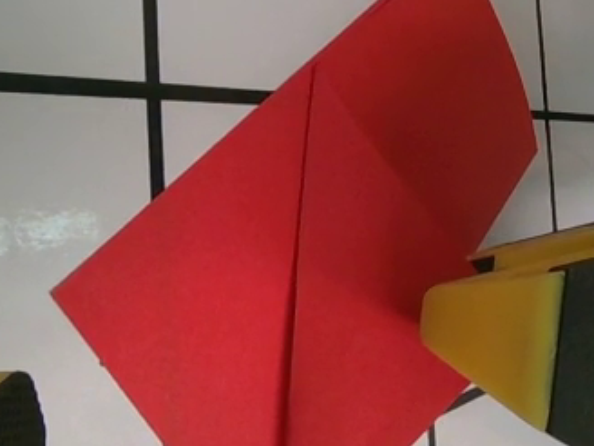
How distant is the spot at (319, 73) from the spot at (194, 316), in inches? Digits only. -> 3.0
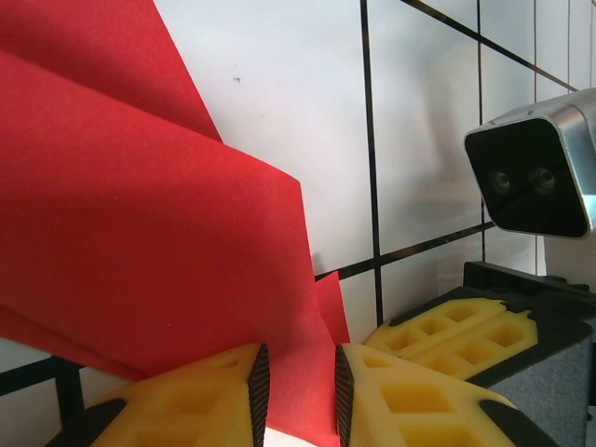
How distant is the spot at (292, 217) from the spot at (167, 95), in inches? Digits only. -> 1.7
